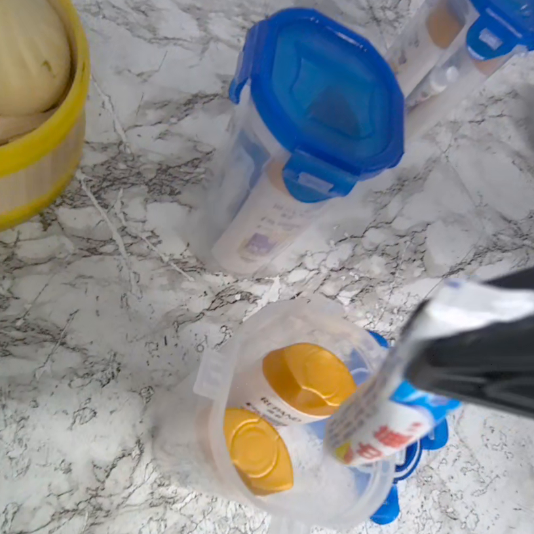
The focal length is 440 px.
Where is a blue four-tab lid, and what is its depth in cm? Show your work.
Pixel: (327, 95)
Endpoints: (269, 17), (369, 177)
Span in pixels = √((369 − 269)² + (177 − 17)²) = 189 px
True span ≈ 8.2 cm
Distance from the camera = focal length × true span ÷ span in pixels = 440 × 8.2 ÷ 189 = 19.1 cm
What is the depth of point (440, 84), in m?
0.346
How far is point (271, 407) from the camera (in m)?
0.166
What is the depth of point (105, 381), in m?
0.263
